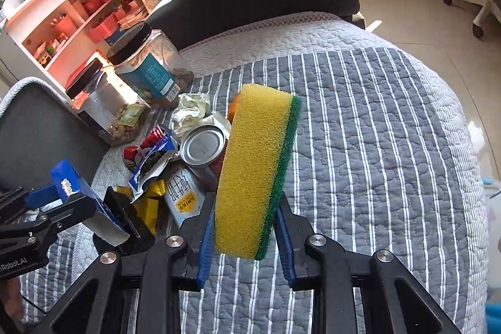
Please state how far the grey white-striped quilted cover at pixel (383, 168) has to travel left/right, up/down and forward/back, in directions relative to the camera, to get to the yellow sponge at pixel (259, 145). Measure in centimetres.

Left 15.7 cm; up 3.1 cm; back 12.4 cm

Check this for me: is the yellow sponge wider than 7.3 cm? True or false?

False

